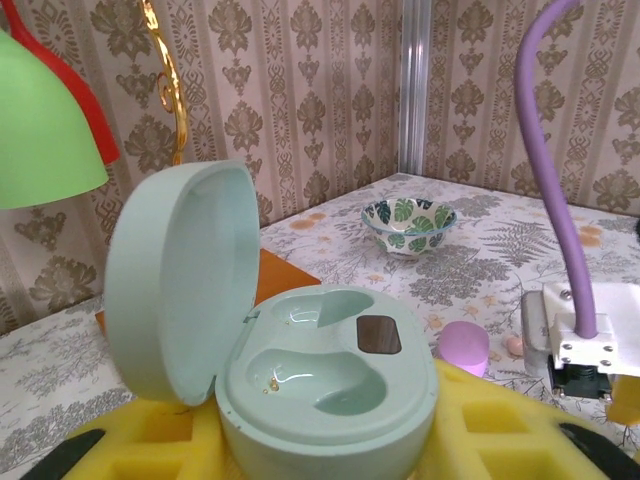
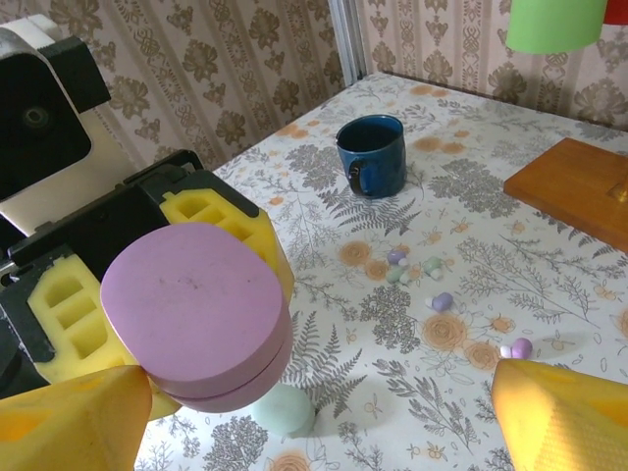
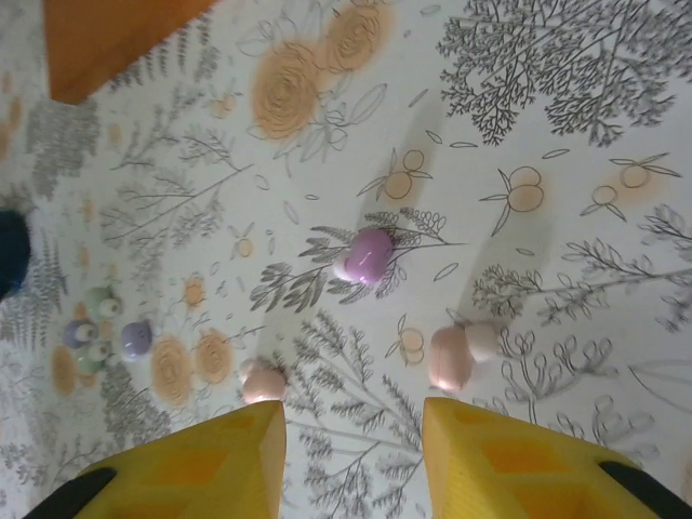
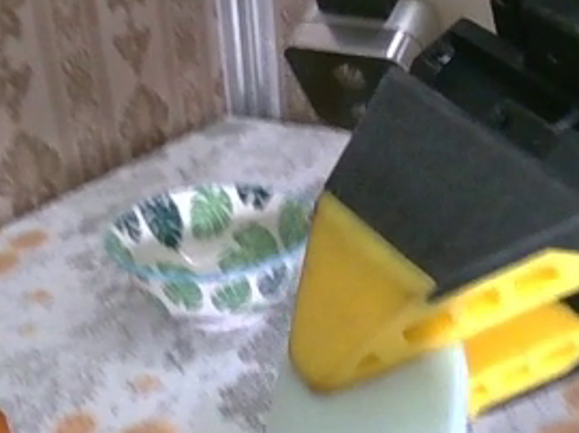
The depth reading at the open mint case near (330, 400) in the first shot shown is 6.8cm.
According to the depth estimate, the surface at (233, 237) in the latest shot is 53.4cm from the camera.
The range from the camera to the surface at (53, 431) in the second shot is 6.3cm.
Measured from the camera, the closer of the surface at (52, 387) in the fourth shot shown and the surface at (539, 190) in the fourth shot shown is the surface at (539, 190) in the fourth shot shown.
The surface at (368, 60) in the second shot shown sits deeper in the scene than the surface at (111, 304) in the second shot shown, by 75.0cm.
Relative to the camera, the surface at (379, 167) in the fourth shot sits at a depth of 17.4cm.
